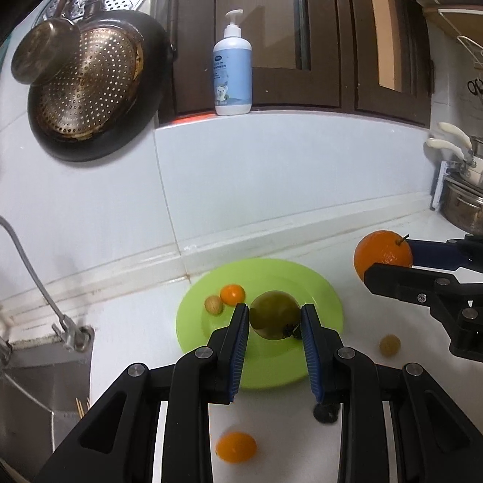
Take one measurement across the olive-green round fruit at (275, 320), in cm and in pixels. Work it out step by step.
True span ≈ 2.7 cm
Opposite edges: (275, 290), (275, 340)
Span in the image = 340 - 290 = 50 px
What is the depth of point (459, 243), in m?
0.117
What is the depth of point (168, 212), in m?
0.321
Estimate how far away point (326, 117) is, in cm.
34.1
